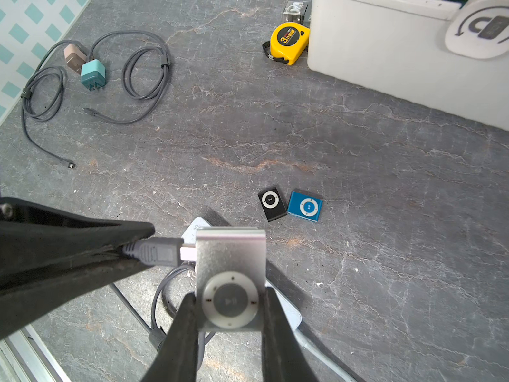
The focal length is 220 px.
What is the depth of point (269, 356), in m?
0.072
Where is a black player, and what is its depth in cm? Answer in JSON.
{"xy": [271, 203], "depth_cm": 30.4}
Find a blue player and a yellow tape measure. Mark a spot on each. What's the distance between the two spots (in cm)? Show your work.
Blue player: at (305, 205), depth: about 28.8 cm
Yellow tape measure: at (290, 42), depth: about 34.2 cm
Gap in the image plane: about 23.6 cm
Depth gap = 34.2 - 28.8 = 5.4 cm
Distance = sqrt(gap in the image plane^2 + depth gap^2) = sqrt(23.6^2 + 5.4^2) = 24.2 cm
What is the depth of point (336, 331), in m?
0.257
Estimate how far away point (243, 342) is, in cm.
27.6
